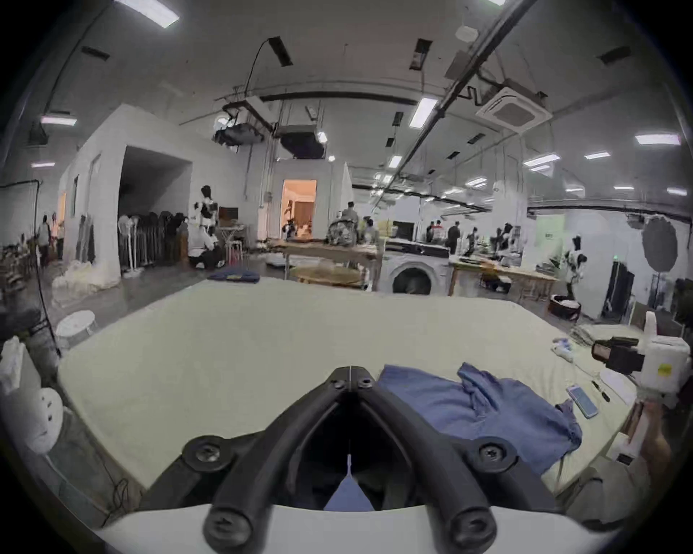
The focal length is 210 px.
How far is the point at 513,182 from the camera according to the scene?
4.898 meters

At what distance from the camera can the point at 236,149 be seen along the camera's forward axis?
508.2 cm

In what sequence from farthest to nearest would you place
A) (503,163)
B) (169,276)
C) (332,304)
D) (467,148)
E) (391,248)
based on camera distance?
1. (467,148)
2. (503,163)
3. (169,276)
4. (391,248)
5. (332,304)

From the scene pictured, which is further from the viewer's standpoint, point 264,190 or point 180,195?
point 264,190

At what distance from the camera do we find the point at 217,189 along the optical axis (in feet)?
14.674

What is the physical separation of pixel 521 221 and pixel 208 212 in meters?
8.636

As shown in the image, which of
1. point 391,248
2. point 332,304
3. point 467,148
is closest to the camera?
point 332,304

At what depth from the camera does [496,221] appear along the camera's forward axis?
5.596 m

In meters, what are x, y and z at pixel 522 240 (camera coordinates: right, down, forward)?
(5.879, -1.266, 5.188)

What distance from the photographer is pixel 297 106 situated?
549.4 centimetres

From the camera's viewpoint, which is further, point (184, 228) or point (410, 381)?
point (184, 228)

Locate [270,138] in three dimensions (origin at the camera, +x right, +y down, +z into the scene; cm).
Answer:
(-238.0, -433.7, 515.7)

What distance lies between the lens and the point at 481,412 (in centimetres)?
33.3

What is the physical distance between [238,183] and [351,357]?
655.4 cm

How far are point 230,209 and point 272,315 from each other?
5.417 metres

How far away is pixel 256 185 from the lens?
5.461 m

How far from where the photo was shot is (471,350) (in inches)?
23.90

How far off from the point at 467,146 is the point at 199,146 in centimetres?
965.8

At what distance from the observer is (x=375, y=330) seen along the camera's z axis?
0.722m

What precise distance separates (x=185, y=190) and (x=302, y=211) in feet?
12.038

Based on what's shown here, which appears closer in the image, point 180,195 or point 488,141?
point 180,195

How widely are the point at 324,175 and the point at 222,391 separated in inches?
264.45

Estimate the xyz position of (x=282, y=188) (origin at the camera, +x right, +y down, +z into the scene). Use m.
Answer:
(-2.113, -2.923, 6.147)
